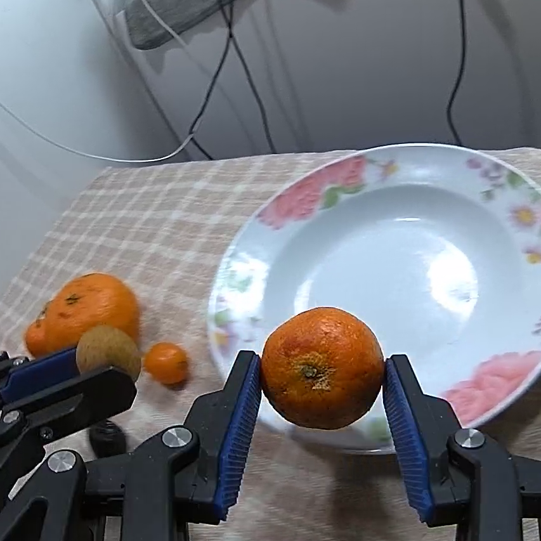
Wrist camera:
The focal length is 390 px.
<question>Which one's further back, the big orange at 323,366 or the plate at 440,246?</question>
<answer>the plate</answer>
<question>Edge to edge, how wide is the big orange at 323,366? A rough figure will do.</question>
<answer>37 mm</answer>
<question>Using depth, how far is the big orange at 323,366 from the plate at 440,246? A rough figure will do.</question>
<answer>124 mm</answer>
